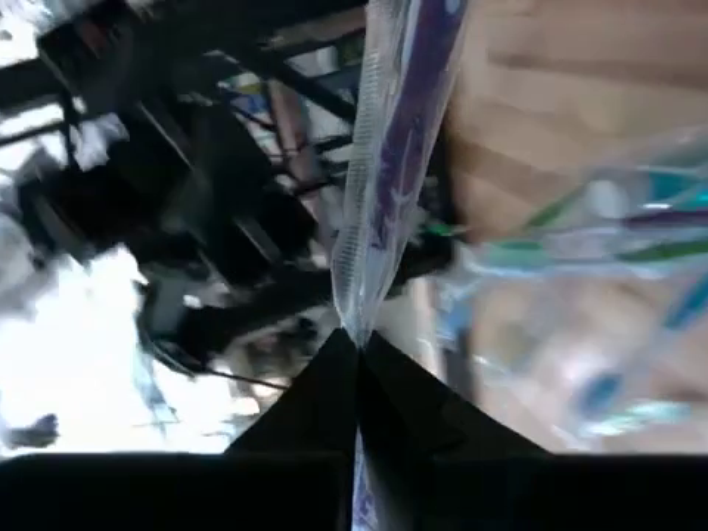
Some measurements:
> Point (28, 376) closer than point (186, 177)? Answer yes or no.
No.
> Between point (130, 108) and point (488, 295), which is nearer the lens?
Point (130, 108).
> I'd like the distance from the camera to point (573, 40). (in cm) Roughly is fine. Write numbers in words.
Thirty-eight centimetres.
